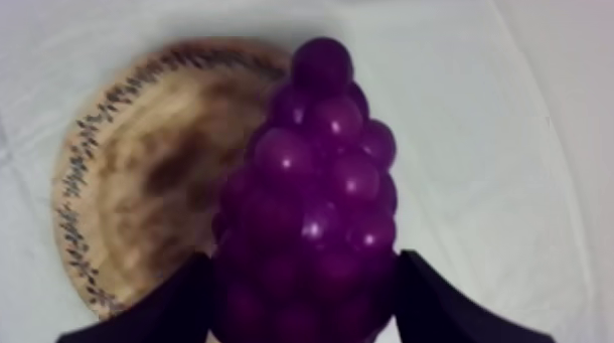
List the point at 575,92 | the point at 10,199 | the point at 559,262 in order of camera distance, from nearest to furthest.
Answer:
the point at 10,199 < the point at 575,92 < the point at 559,262

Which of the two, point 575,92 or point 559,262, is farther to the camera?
point 559,262

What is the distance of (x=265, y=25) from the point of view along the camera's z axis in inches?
13.67

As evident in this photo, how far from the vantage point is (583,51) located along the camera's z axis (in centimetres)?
34.0

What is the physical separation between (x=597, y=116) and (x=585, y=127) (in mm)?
24

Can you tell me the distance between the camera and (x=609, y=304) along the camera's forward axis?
426 mm

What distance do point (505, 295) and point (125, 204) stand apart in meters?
0.416

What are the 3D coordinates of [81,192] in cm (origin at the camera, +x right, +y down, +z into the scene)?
(-20.3, 1.8, 30.9)

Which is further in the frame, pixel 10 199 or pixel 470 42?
pixel 470 42

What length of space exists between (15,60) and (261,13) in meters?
0.253

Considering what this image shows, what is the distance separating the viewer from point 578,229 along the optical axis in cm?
42.2

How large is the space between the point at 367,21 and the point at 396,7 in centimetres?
3.8

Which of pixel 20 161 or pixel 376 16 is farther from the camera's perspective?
pixel 376 16

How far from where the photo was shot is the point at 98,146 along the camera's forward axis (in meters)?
0.314

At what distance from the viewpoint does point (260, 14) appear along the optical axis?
1.137 feet

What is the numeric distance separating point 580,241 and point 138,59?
56.0 cm

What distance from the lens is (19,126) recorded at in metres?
0.300

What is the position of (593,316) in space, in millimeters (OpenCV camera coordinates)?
(419, 212, 432)

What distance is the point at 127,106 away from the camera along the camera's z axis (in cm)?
32.0

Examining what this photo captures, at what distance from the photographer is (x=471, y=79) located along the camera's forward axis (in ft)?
1.275

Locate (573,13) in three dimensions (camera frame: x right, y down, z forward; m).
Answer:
(0.288, -0.175, 0.328)

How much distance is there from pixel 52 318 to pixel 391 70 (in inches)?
16.33

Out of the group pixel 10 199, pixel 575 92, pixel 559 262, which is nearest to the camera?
pixel 10 199
